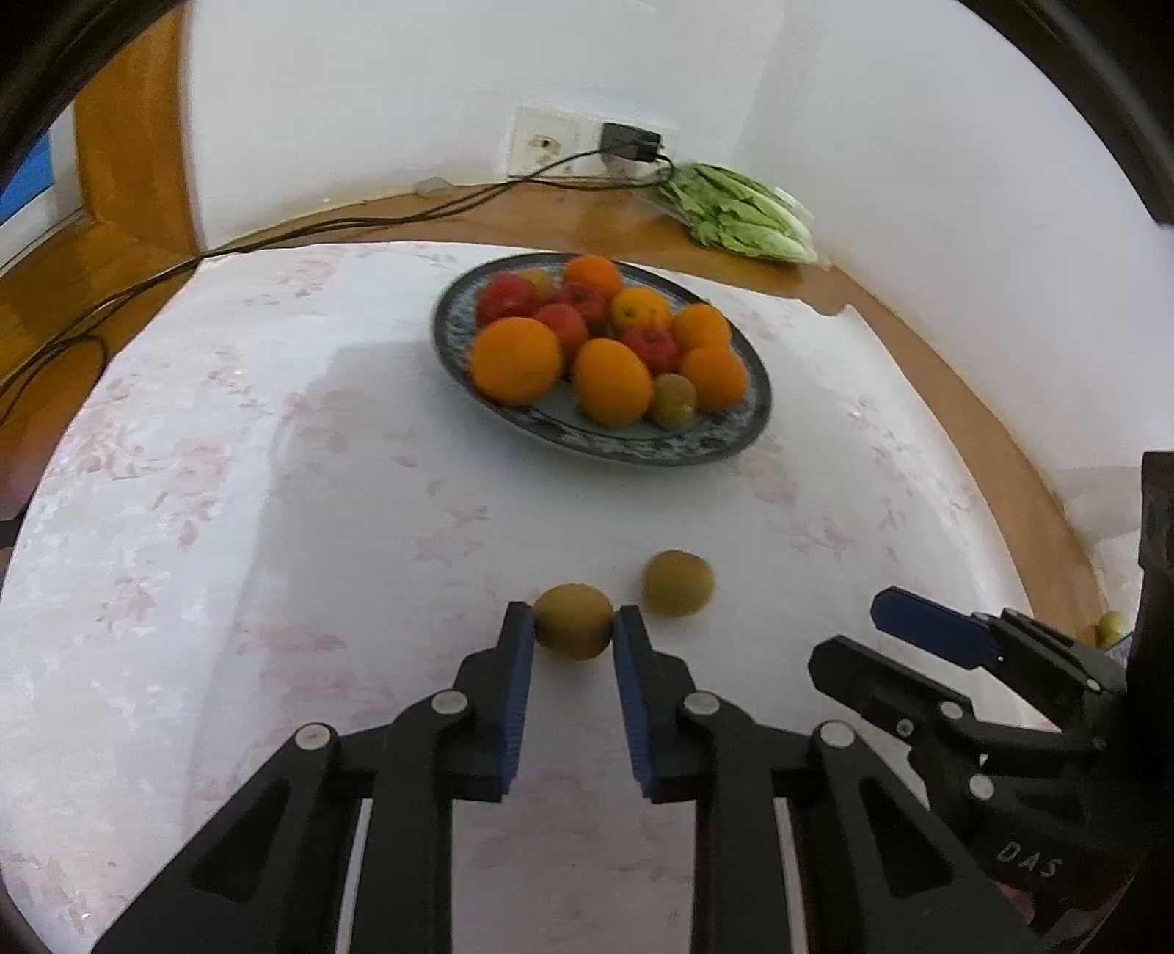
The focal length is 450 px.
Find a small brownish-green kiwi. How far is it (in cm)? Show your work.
Location: (572, 620)
Edges: (574, 583), (574, 660)
Size in pixels = 660 - 583 = 77 px
Real size ≈ 2.2 cm
Distance from the camera = focal length · real size / size in pixels = 450 · 2.2 / 77 = 12.9 cm
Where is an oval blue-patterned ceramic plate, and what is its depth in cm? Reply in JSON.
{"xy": [660, 448], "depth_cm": 18.4}
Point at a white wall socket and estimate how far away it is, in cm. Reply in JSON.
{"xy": [579, 143], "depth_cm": 40.7}
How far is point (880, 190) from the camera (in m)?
0.400
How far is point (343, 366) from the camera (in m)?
0.188
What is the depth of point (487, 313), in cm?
19.2
